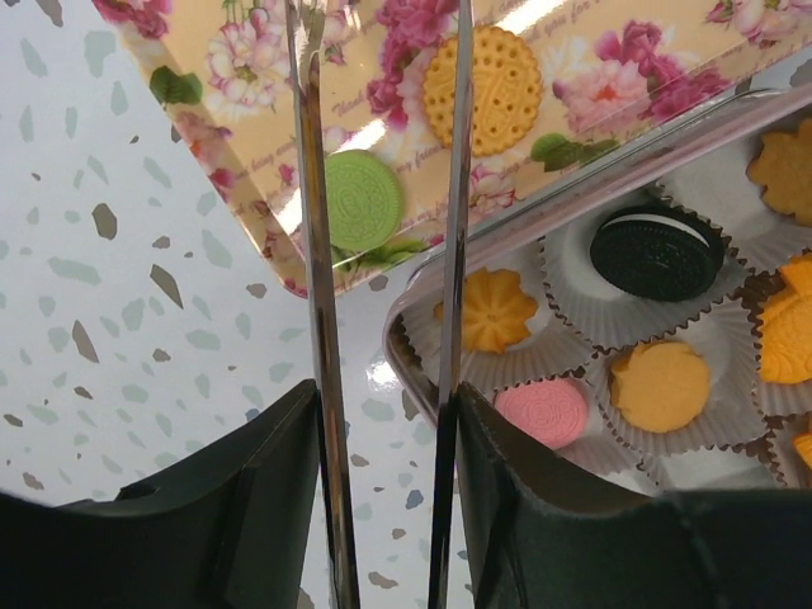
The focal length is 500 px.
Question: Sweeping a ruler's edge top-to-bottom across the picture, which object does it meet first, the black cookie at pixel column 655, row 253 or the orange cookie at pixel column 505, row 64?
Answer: the orange cookie

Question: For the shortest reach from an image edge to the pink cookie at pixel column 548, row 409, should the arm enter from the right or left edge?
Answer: right

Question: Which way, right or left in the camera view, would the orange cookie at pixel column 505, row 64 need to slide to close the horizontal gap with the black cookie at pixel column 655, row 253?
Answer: right

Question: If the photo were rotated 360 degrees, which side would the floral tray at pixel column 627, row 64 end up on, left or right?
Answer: right

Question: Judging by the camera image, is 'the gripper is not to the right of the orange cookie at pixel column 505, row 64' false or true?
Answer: true

